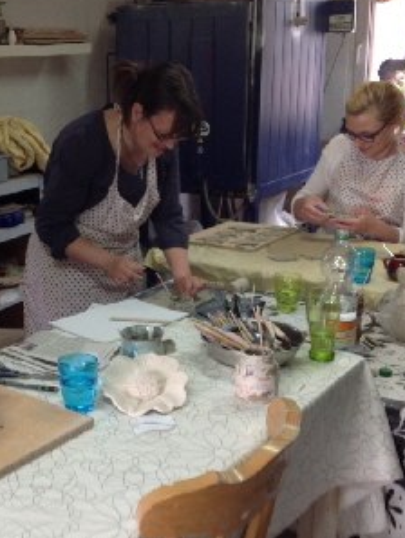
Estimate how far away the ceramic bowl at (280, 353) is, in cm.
161.8
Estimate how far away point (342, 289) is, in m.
1.848
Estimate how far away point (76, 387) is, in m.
1.440
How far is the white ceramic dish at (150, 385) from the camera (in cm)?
147.1
